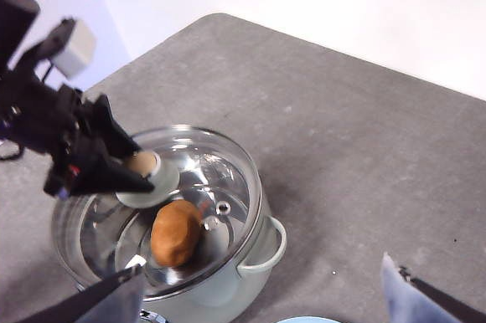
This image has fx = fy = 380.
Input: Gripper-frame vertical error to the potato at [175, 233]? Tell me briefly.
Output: Go 13.1 centimeters down.
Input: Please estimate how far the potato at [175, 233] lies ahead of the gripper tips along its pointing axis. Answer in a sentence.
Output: Along the tool axis, the potato at [175, 233] sits beyond the tool tip by 29.7 centimeters.
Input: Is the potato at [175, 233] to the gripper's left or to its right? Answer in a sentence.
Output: Aligning the TCP with the potato at [175, 233] requires a shift to the left.
